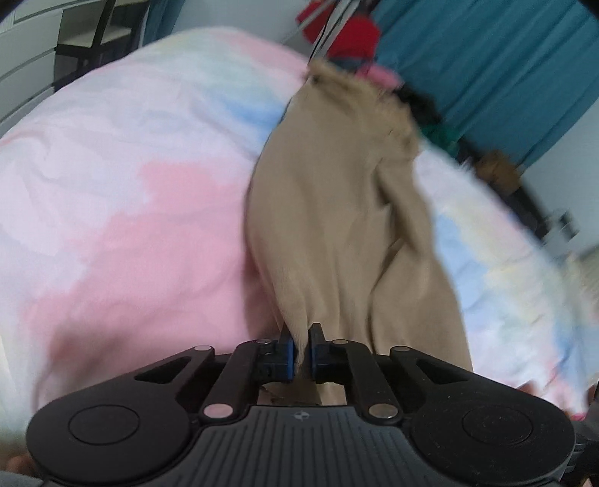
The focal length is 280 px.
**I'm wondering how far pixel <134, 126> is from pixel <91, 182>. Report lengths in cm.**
~9.0 cm

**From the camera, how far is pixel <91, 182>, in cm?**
~17.6 cm

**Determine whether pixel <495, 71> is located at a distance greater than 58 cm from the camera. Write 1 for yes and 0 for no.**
1

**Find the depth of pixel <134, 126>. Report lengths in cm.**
~23.3 cm

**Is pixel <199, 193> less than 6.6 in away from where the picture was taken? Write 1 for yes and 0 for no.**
0

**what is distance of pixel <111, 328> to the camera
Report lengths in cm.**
~13.7 cm

